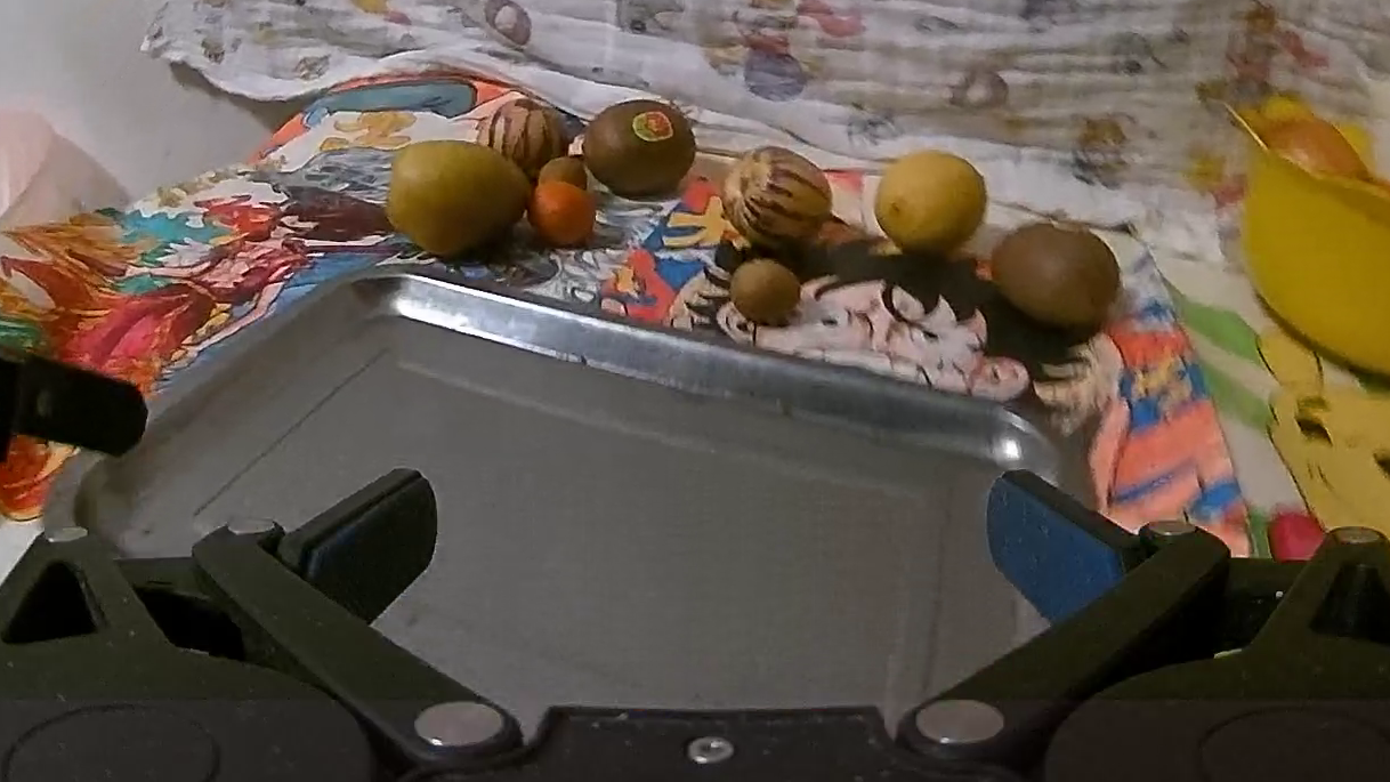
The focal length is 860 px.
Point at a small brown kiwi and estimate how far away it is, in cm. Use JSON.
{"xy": [761, 285], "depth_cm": 35.8}
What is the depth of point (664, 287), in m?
0.386
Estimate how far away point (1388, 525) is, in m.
0.248
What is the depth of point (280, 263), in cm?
35.9
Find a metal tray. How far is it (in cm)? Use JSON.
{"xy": [673, 518], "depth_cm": 25.4}
